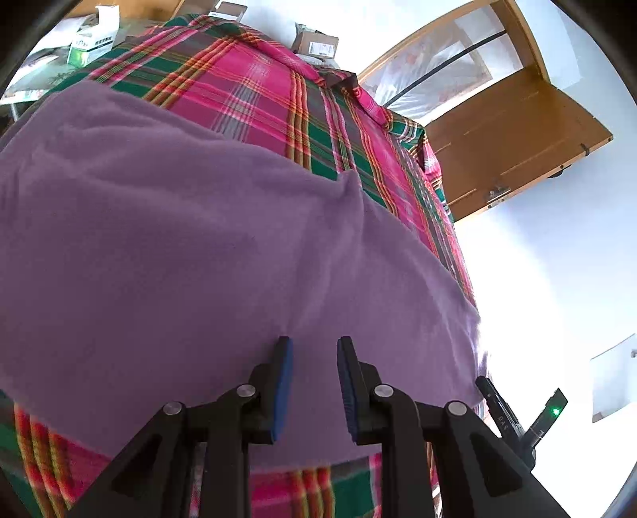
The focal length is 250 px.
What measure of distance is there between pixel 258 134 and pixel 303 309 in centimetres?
17.9

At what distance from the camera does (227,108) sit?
0.626ft

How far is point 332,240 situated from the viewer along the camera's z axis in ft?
0.610

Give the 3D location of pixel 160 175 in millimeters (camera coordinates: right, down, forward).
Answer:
(-89, -60, 110)

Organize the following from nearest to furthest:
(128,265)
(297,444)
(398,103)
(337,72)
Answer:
(128,265) → (297,444) → (337,72) → (398,103)

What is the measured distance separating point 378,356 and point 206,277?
139 mm

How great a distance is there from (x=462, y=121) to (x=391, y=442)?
2073 mm

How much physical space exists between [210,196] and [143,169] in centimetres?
4.6

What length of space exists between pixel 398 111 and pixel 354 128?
1.691m

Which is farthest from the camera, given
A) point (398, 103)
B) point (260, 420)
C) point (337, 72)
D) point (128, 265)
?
point (398, 103)

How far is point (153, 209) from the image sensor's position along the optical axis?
0.333 ft

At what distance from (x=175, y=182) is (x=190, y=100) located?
128 mm

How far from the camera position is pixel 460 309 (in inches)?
12.81

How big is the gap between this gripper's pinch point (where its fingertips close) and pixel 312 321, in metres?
0.021

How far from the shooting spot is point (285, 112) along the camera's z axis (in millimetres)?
254

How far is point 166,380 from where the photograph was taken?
0.085 m

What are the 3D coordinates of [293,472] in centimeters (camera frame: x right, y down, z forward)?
(-1.3, 11.6, 11.4)

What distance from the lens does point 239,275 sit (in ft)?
0.415

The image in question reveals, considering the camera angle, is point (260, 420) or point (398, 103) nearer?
point (260, 420)

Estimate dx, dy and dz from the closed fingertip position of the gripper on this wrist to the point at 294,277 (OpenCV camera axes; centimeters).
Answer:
(-1.3, -3.6, 2.0)

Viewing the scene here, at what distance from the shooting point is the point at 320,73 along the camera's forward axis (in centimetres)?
37.3

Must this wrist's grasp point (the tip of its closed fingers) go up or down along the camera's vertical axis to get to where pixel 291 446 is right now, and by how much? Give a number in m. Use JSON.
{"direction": "down", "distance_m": 0.057}

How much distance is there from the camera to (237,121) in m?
0.194

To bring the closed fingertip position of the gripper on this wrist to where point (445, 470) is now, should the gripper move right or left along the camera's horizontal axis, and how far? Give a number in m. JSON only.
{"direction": "right", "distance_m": 0.040}

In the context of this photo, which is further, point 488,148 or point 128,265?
point 488,148

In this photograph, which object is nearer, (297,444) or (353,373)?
(353,373)

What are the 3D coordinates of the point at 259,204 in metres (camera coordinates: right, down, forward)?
(-0.037, -0.049, 0.152)
